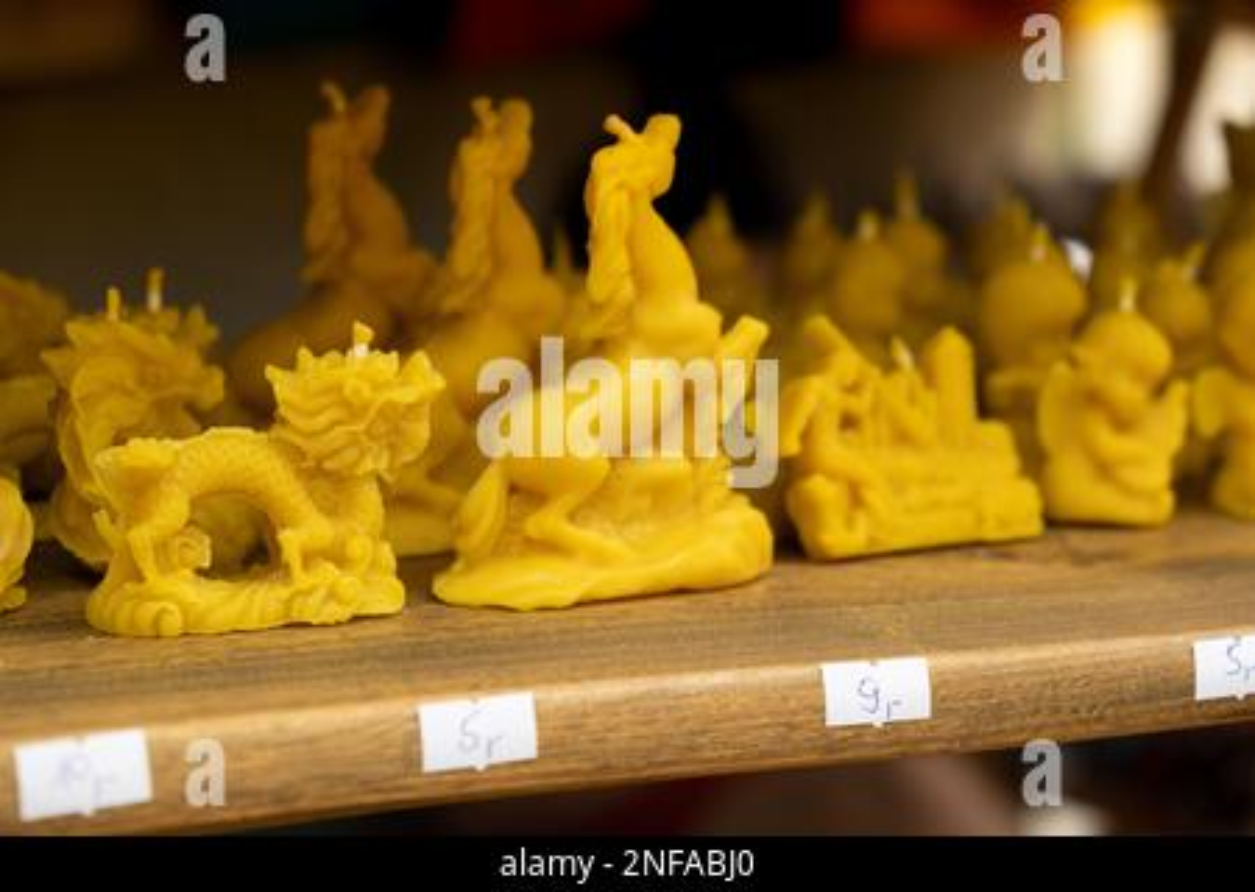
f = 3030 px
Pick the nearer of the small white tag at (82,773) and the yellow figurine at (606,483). small white tag
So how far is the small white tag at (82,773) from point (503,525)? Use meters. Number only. 0.128
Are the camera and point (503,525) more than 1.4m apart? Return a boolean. False
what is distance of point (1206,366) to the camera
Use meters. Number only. 0.755
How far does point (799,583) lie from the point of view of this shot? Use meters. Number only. 0.680
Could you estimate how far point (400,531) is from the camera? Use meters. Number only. 0.689
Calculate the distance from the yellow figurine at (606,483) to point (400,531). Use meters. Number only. 0.054
